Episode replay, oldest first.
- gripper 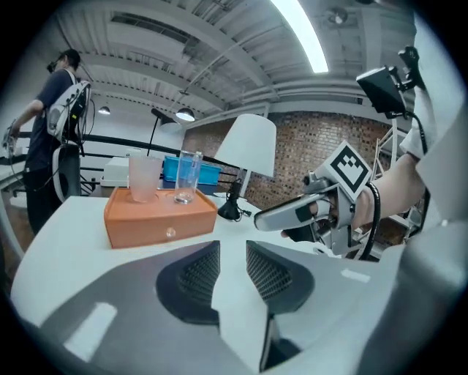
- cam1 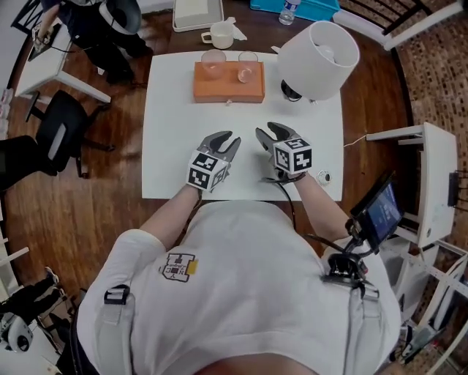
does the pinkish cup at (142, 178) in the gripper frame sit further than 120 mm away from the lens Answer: yep
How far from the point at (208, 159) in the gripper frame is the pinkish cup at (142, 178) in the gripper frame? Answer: Somewhere around 1722 mm.
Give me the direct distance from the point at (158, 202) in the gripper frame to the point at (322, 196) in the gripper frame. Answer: It comes to 315 mm.
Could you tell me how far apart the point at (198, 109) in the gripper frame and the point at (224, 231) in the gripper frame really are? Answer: approx 5448 mm
